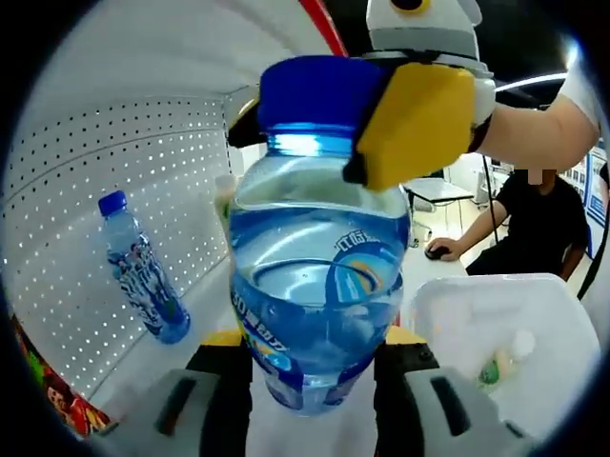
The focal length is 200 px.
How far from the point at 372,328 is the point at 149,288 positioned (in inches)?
9.29

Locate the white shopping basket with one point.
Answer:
(533,305)

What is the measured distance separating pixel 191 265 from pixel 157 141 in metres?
0.25

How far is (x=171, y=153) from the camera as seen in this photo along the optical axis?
0.28m

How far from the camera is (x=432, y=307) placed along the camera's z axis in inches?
6.88

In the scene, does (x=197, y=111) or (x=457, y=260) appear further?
(x=457, y=260)

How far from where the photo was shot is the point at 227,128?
1.325 feet

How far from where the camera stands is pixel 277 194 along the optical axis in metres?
0.06

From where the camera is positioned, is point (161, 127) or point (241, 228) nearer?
point (241, 228)

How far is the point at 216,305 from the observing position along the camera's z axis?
0.28 meters

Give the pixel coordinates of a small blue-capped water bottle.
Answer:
[141,271]

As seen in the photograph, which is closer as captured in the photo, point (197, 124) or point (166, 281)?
point (166, 281)

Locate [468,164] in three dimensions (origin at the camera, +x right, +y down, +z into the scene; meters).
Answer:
(3.476, -1.496, 3.261)

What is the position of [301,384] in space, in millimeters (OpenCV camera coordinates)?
(-4, 61, 63)

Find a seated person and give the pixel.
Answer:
[543, 228]

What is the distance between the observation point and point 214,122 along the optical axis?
364mm

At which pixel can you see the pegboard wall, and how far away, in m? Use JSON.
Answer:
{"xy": [143, 171], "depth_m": 0.227}

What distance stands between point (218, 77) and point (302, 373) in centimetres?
40.0

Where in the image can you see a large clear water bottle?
(319, 286)

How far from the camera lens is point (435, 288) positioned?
0.18m

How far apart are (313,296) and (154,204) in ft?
1.11

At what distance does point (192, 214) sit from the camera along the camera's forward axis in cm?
34.6
